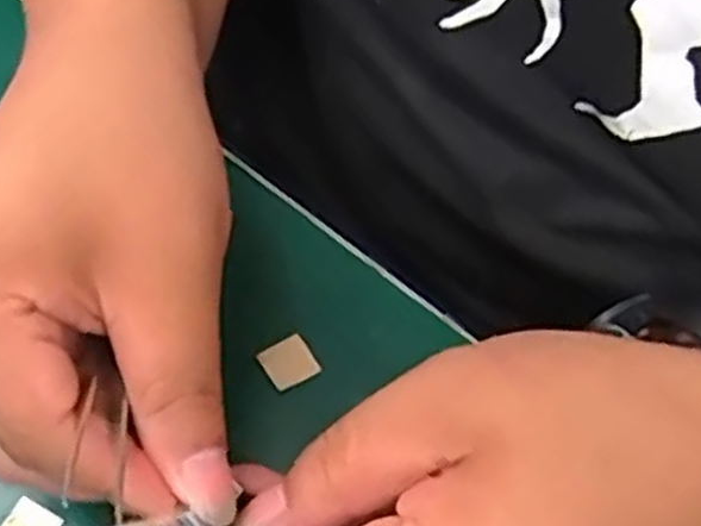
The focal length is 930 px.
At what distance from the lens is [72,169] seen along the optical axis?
22.0 centimetres

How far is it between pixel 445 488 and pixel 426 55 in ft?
0.475

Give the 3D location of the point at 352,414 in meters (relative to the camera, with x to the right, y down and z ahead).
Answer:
(0.000, 0.038, 0.226)

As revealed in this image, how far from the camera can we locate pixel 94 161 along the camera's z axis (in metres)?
0.223

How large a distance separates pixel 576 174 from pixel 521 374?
0.311ft

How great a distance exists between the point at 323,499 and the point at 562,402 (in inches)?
2.41

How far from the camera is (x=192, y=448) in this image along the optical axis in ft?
0.738

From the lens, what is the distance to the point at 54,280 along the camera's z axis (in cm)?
21.5

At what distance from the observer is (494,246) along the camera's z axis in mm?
306

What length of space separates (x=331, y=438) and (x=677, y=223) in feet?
0.416

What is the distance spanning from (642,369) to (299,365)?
11.0 centimetres

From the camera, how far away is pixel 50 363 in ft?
0.692

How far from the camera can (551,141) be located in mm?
292

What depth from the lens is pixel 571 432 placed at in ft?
0.658

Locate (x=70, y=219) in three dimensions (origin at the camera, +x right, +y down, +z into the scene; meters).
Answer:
(-0.066, -0.010, 0.218)

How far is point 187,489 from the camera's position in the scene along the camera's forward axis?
22.3cm

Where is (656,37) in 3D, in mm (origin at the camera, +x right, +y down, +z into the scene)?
(76, -55, 251)
